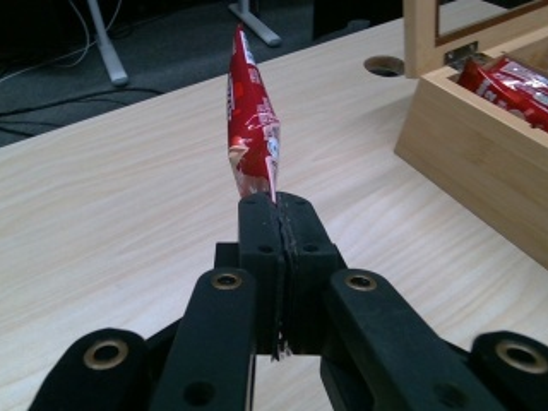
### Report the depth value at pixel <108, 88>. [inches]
63.8 inches

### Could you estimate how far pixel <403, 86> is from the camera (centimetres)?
41.5 centimetres

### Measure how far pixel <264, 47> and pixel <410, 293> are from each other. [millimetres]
1844 millimetres

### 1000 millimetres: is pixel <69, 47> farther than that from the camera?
Yes

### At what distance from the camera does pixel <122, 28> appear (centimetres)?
202.6 centimetres

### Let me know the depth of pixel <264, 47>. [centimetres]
187.6 centimetres

